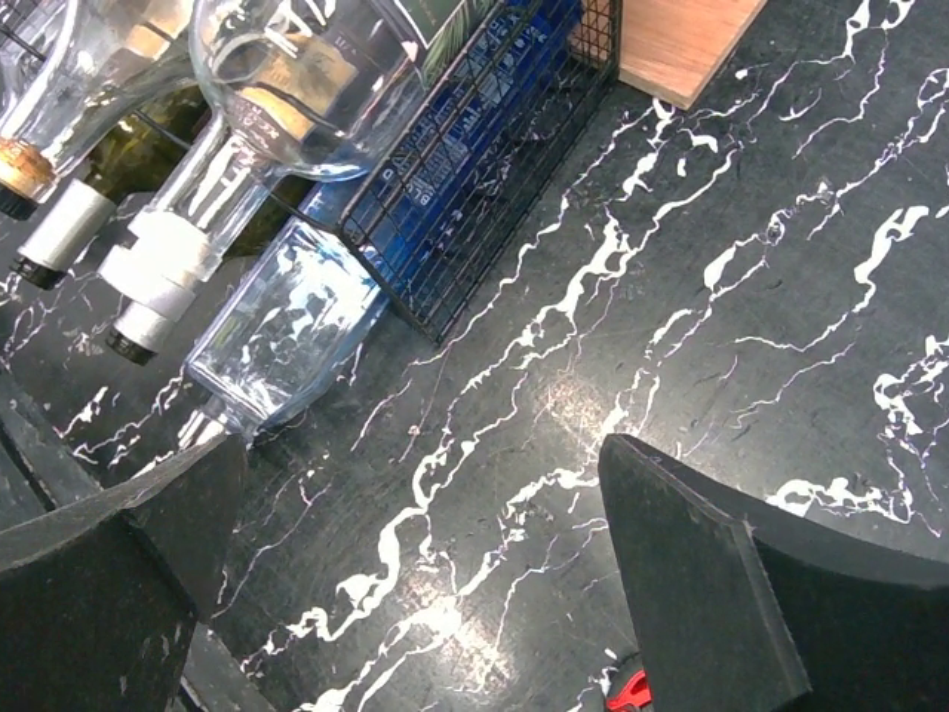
Query: Of right or left, which half of the picture lacks the wooden board at pixel (679, 33)? Format: JSON
Result: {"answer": "left"}
Query: Of the two sideways gaps around the wooden board at pixel (679, 33), is the gap to the left border the smaller one? Format: JSON
Result: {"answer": "no"}
Query: Seen through the front of a slide of this image, which side holds the wine bottle at pixel (295, 319), right or left? Format: JSON
Result: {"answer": "left"}
Query: If the wine bottle at pixel (295, 319) were pushed directly away from the centre of the photo, which way would it move in the image, right or left? Format: JSON
Result: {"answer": "left"}
